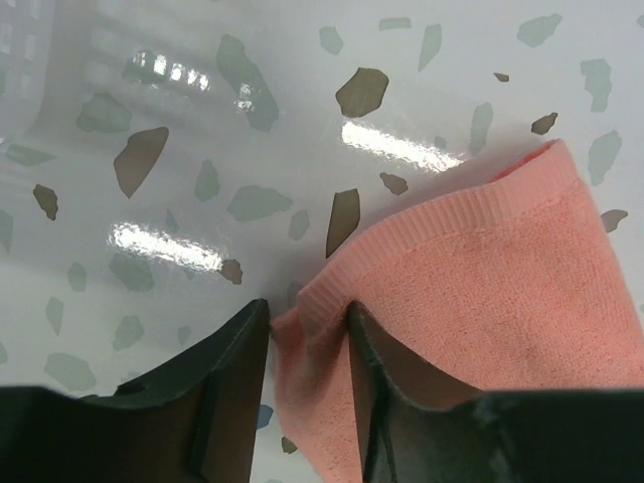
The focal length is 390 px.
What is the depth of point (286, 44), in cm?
12.8
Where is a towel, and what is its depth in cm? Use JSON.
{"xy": [495, 279], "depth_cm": 14.3}
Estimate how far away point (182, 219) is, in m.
0.141
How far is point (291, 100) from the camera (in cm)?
13.3
